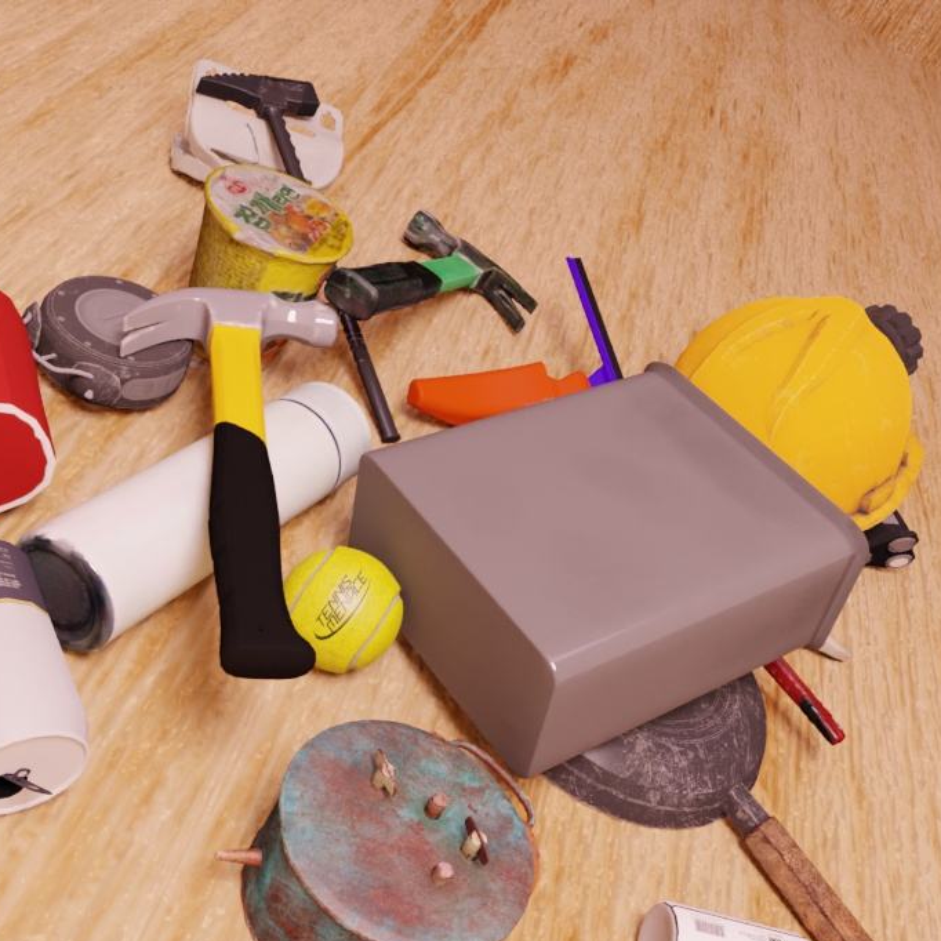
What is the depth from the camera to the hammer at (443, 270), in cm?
90.9
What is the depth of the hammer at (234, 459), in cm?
65.2
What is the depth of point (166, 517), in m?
0.653
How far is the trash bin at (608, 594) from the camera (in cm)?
71.4
